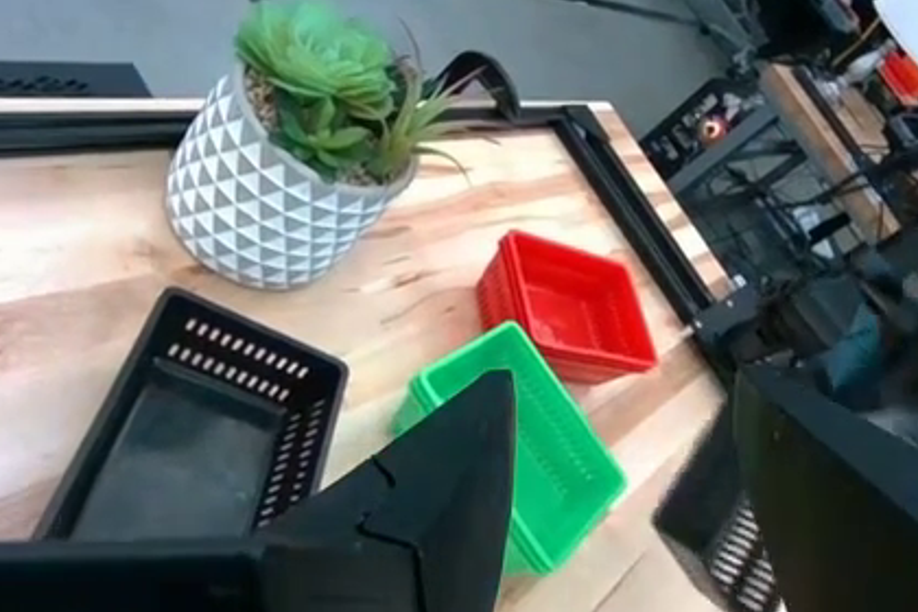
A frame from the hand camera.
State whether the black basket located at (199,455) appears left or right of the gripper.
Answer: Left.
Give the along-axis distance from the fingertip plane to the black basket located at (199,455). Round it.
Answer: ~25 centimeters.
